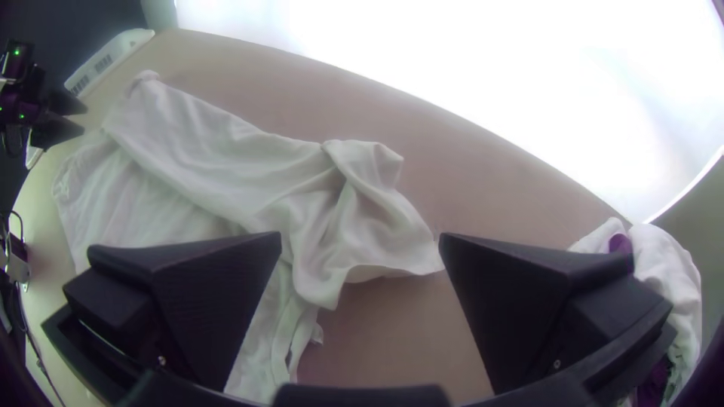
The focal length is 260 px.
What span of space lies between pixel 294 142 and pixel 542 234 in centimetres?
30.7

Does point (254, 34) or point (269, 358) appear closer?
point (269, 358)

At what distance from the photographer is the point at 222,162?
26.4 cm

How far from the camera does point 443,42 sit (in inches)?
17.85

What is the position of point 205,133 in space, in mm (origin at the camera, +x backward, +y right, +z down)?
(-291, -205, -51)

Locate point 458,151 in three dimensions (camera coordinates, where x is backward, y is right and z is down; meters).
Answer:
(-0.309, 0.120, -0.027)

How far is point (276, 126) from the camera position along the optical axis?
30.6 cm

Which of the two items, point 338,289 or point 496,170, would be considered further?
point 496,170

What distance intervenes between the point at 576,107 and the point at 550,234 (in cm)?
31.6

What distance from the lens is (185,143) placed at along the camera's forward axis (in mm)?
280

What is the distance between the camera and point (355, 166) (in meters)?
0.22

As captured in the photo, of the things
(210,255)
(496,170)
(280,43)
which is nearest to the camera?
(210,255)

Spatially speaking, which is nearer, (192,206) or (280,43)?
(192,206)

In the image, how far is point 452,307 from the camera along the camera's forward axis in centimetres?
20.5

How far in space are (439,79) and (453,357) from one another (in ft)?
1.66

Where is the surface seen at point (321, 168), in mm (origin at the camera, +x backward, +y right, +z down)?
(-237, -38, -4)

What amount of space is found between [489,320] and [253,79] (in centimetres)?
40.5

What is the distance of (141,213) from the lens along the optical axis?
22.0cm

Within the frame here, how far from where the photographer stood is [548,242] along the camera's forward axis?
246 millimetres

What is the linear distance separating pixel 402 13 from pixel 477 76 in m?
0.20

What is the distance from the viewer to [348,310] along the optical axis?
7.86 inches

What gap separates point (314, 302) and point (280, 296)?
0.128 feet

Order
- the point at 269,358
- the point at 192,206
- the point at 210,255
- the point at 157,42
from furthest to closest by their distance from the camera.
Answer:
the point at 157,42
the point at 192,206
the point at 269,358
the point at 210,255
